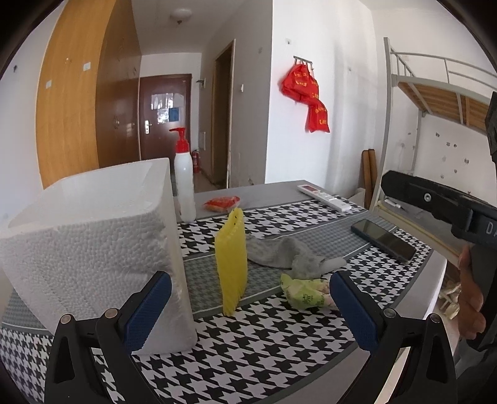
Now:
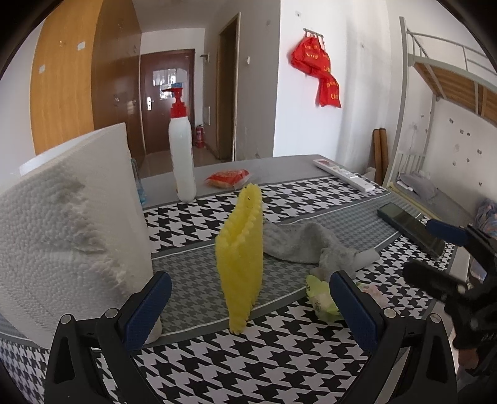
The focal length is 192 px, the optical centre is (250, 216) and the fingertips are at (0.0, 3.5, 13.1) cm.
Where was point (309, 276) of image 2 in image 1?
[282, 274]
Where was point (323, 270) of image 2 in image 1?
[295, 271]
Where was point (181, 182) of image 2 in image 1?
[184, 207]
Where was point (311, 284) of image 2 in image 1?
[284, 280]
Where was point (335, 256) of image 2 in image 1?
[304, 261]
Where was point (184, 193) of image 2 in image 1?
[186, 215]
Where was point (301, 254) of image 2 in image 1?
[279, 261]
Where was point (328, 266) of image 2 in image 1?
[298, 268]
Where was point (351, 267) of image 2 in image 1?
[318, 269]
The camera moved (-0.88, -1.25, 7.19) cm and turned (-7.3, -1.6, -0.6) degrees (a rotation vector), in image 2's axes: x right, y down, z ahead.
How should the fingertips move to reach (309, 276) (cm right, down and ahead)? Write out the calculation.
Match in image 1: (282, 274)
Lens distortion: small
Corrected for the turn = (282, 274) rotated by (7.3, 1.6, 0.6) degrees = (286, 249)
Parallax in y = 249 − 276 = -27 px
Pixels from centre = 249 − 216 = 33 px
Depth = (focal length × move down − pixels from centre × move ahead) / parallax = (192 × (-1.25) − 33 × 7.19) / (-27) = (-240 − 237.27) / (-27) = -477.27 / (-27) = 17.7 cm
Right of the camera ≈ 5.9 cm
Down from the camera ≈ 5.9 cm
Offset = (right, down, depth) − fingertips = (5.9, 5.9, 17.7) − (0.0, 3.5, 13.1) = (5.9, 2.4, 4.6) cm
Between the fingers? no
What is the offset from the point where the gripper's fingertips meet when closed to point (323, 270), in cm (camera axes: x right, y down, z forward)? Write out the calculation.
Match in image 1: (295, 271)
Lens distortion: too large to triangulate
Depth ≈ 18.1 cm
Right of the camera ≈ 7.6 cm
Down from the camera ≈ 5.6 cm
Offset = (right, down, depth) − fingertips = (7.6, 5.6, 18.1) − (0.0, 3.5, 13.1) = (7.6, 2.1, 5.0) cm
Between the fingers? no
